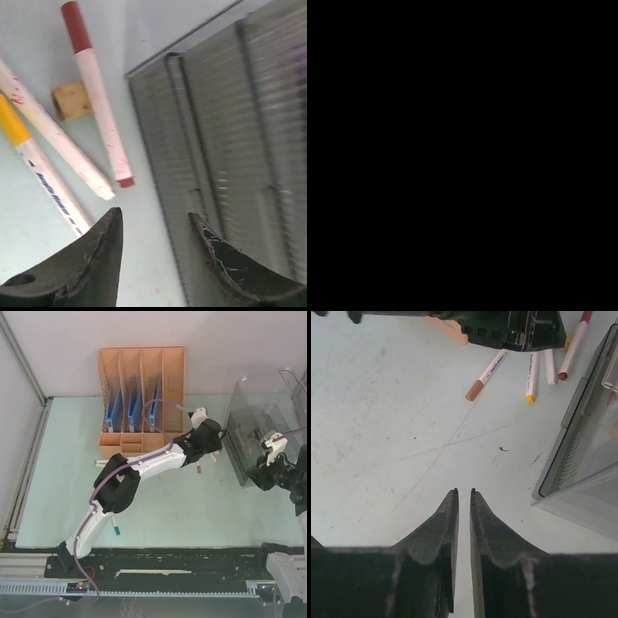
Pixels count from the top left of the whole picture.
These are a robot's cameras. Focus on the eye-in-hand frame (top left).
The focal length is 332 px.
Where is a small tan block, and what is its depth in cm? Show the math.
Position in the image: (71, 101)
Edges: (66, 84), (76, 118)
Span in pixels = √((76 − 66)² + (118 − 84)²) = 35 px
True span ≈ 2.2 cm
Depth = focal length × true span ÷ span in pixels = 332 × 2.2 ÷ 35 = 20.9 cm
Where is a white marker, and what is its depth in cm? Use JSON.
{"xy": [41, 118], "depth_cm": 20.4}
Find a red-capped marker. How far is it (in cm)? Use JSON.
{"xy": [94, 88], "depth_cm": 21.2}
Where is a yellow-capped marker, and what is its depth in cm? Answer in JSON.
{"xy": [37, 164], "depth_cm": 20.3}
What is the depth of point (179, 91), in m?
0.20
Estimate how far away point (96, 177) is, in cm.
22.2
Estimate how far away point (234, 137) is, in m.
0.19
